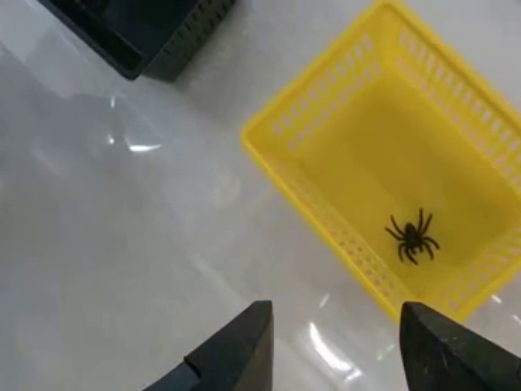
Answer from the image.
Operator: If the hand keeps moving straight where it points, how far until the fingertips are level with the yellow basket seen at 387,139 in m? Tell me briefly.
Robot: Close to 0.202 m.
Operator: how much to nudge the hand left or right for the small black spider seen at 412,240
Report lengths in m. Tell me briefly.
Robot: 0.054 m right or so.
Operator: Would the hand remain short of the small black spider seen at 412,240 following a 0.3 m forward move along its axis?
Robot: No
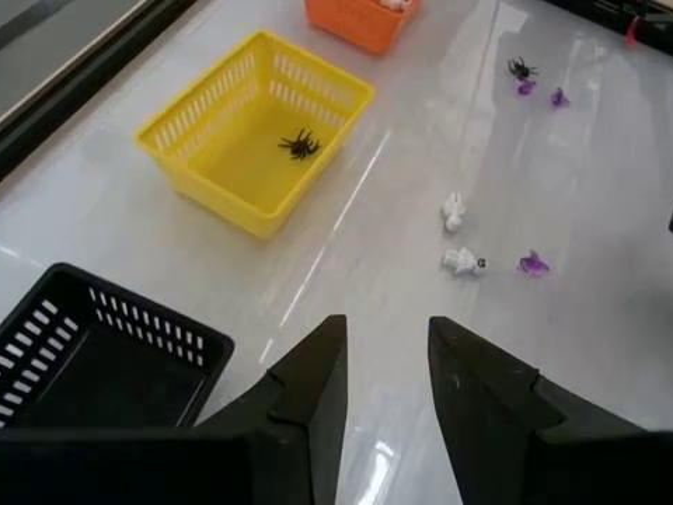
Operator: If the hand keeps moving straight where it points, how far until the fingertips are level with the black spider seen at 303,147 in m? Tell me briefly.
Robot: Close to 0.293 m.
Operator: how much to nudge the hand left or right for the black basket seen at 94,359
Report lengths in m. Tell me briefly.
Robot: 0.166 m left or so.
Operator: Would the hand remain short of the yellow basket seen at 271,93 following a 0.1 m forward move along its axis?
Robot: Yes
